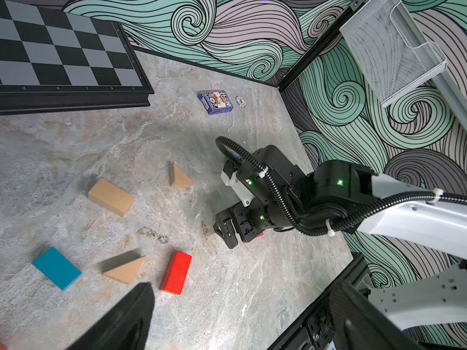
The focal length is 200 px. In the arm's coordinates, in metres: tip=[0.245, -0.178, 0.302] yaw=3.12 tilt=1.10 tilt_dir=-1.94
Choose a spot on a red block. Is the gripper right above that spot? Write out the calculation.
Red block: pixel (179, 263)
Spot straight below the gripper: (137, 297)
Error right in the image ≈ 0.050 m
Error up in the image ≈ 0.047 m
Image right, in the arm's axes = (cos(yaw), sin(yaw)) = (cos(3.12), sin(3.12)) = (-1.000, 0.022)
Image up, in the arm's axes = (-sin(yaw), cos(yaw)) = (-0.022, -1.000)
Move = error right × image right + error up × image up = 0.050 × (-1.000, 0.022) + 0.047 × (-0.022, -1.000) = (-0.051, -0.046) m
Target = tip + move = (0.245, -0.178) + (-0.051, -0.046) = (0.194, -0.224) m
Distance to move = √((-0.051)² + (-0.046)²) = 0.069 m
Lined up (within 0.02 m)? 0.069 ≥ 0.02, so no
